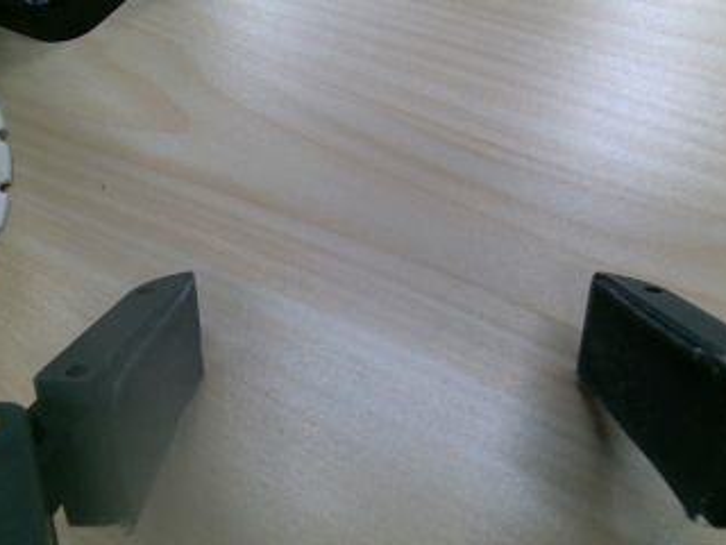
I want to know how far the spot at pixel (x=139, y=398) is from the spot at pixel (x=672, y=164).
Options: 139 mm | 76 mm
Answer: 139 mm
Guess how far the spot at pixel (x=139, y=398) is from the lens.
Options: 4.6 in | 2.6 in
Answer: 2.6 in
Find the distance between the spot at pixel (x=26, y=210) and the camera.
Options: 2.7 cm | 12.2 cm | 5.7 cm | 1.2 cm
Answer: 12.2 cm
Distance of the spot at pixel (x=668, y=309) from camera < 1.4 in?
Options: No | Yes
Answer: No
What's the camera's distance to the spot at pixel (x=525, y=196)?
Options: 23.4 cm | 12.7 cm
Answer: 12.7 cm
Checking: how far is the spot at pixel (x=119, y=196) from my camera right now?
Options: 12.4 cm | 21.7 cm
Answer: 12.4 cm
